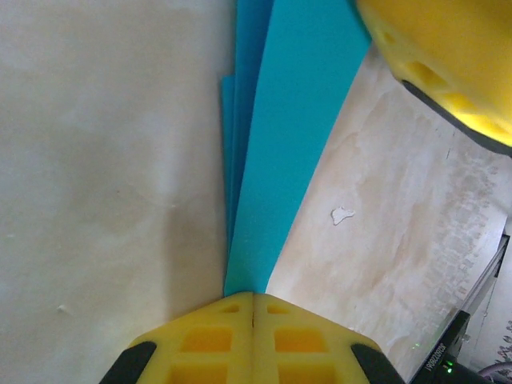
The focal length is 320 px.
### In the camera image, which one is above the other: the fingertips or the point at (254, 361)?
the fingertips

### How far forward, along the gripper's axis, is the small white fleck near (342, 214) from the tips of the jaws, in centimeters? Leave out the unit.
3.5

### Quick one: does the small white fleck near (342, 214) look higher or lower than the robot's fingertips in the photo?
higher

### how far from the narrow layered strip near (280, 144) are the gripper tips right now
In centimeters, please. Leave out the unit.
5.0

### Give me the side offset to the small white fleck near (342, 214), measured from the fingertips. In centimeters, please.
3.4 right

